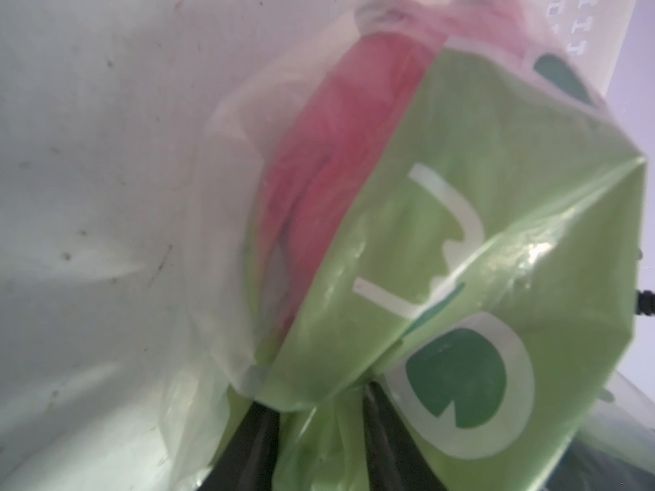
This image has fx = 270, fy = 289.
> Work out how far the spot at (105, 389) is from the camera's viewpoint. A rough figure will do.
approximately 8cm
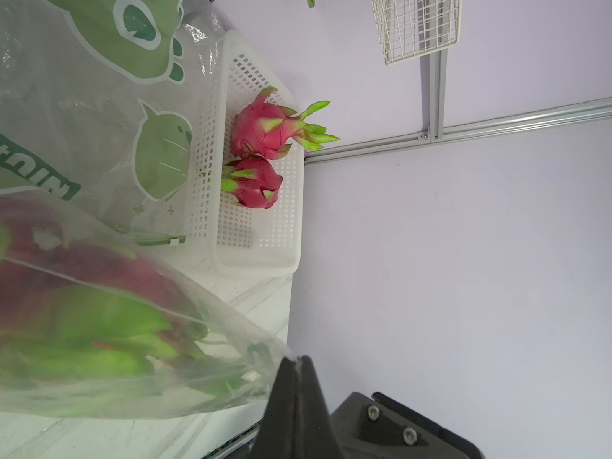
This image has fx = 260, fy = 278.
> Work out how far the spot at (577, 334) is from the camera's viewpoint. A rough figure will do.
approximately 53cm
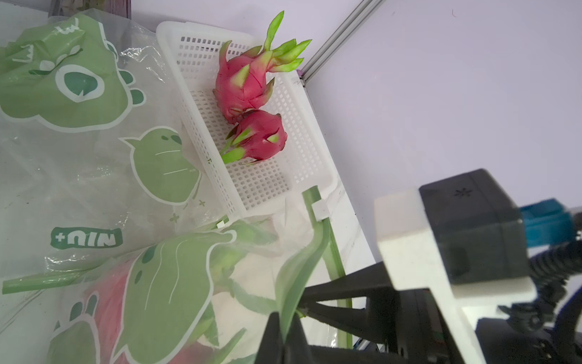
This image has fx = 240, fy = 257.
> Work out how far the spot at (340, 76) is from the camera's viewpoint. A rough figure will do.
approximately 76cm
